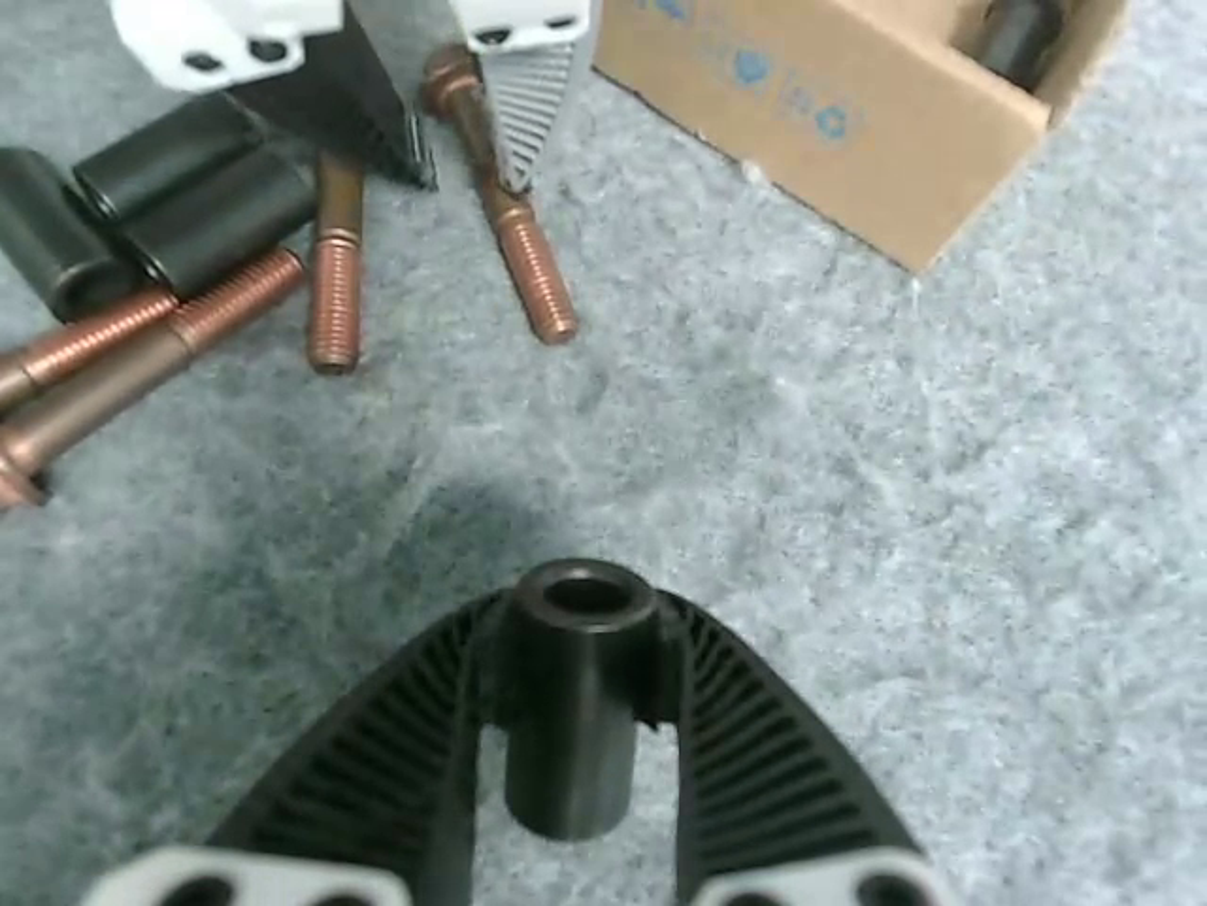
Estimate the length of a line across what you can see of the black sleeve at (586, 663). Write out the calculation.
True size ≈ 3.8 cm
Edge pixels: (570, 841), (596, 561)
Apparent size = √((596 - 570)² + (841 - 561)²) = 281 px
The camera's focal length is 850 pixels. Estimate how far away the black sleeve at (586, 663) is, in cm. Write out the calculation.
Distance from the camera = focal length × true size / apparent size = 850 × 3.8 / 281 = 11.5 cm
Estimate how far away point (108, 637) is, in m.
0.147
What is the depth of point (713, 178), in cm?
21.3
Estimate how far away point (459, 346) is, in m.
0.181
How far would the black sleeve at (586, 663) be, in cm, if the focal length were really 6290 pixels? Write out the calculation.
Distance from the camera = focal length × true size / apparent size = 6290 × 3.8 / 281 = 85.1 cm
